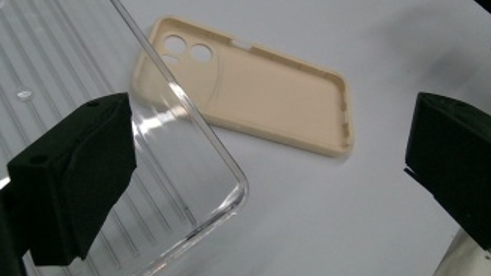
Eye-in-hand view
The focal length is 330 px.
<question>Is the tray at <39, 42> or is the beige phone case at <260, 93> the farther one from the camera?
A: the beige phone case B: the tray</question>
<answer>A</answer>
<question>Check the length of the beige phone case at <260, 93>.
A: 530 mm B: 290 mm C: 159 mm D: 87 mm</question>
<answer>C</answer>
